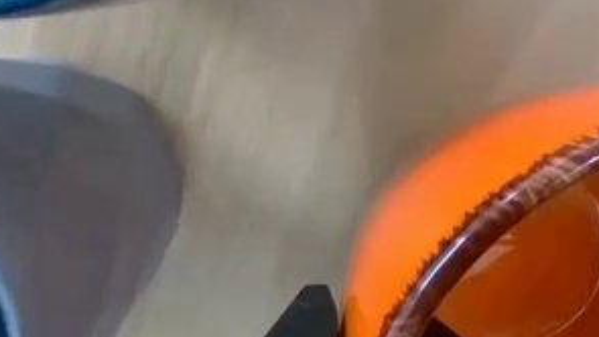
(1) How far back from the lens is pixel (348, 173)? No need to be exact. Write numbers in words.
Solution: Eighteen centimetres
(2) Give me the depth of pixel (417, 47). No need to be exact. Write numbers in words.
Solution: Seventeen centimetres
(3) Does pixel (273, 173) sit beyond the 8 centimetres mark from the camera? (Y/N)
Solution: Y
(4) Can you see whether pixel (234, 218) or pixel (319, 329) is farther from the camera?
Solution: Pixel (234, 218)
(5) Depth of pixel (21, 323) from the viewer? No need to be exact. Write numbers in words.
Solution: Nine centimetres
(6) how far away is pixel (171, 201) from the camera in this shot
No need to be exact. Write numbers in words.
Solution: Eighteen centimetres
